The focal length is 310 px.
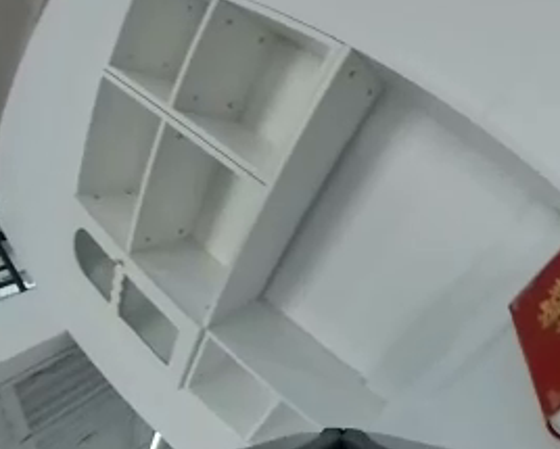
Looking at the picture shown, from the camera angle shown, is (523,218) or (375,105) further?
(375,105)

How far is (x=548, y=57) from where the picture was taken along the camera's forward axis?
0.479 metres

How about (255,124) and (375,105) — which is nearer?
(375,105)

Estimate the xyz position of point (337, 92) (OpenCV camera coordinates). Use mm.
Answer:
(101, -249, 575)

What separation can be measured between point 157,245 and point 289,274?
414 millimetres

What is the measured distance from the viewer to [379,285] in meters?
0.781

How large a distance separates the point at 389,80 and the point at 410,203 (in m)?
0.295

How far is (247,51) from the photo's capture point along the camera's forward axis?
0.778m

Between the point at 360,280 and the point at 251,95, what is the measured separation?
59.4 cm

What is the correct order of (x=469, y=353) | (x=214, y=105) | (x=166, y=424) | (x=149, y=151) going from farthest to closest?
1. (x=166, y=424)
2. (x=149, y=151)
3. (x=214, y=105)
4. (x=469, y=353)

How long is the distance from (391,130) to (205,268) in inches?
26.13

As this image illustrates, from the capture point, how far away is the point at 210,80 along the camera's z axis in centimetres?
75.4

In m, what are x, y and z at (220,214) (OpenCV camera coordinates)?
(-0.188, -0.034, 1.011)

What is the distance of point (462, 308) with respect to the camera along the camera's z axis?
0.666m

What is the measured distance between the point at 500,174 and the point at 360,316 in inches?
20.18

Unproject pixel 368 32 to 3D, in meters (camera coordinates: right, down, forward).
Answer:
(0.184, -0.442, 0.657)

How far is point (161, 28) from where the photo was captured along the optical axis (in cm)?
87.3

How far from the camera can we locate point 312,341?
88.4cm

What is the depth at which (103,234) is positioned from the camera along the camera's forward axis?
93.0 centimetres

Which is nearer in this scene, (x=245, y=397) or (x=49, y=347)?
(x=245, y=397)

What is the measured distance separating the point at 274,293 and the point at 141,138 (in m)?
0.694

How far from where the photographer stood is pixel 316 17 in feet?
1.753

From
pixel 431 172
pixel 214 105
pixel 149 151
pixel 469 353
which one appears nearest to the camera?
pixel 469 353
